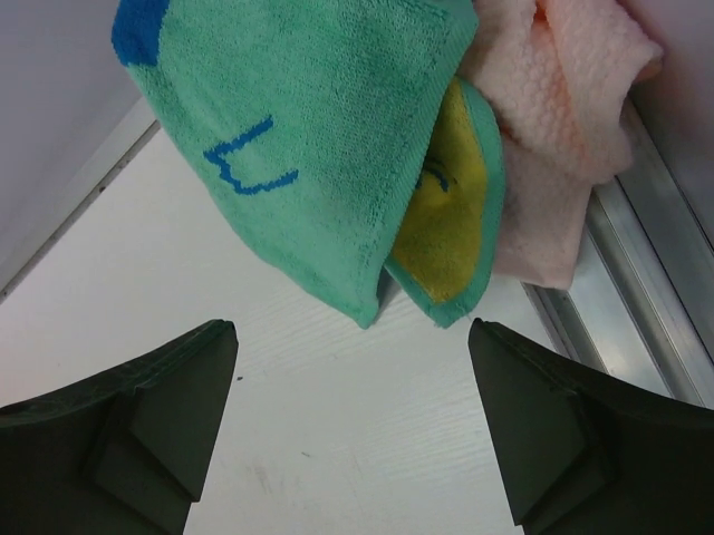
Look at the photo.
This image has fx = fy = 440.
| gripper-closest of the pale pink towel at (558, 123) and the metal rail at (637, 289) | the pale pink towel |
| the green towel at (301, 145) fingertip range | 69 millimeters |
